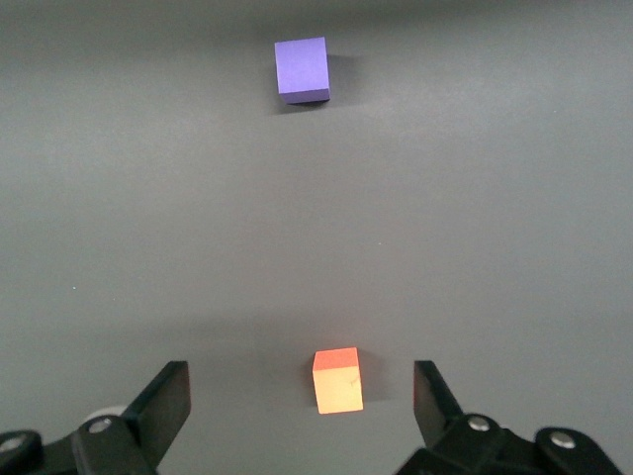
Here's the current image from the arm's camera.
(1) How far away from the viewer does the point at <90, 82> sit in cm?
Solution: About 53.4 centimetres
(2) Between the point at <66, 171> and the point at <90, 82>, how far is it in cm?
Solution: About 13.2 centimetres
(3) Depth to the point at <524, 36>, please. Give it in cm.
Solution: About 49.0 centimetres
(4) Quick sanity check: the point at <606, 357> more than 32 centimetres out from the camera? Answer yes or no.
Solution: Yes
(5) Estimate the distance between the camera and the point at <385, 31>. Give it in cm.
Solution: About 50.1 centimetres
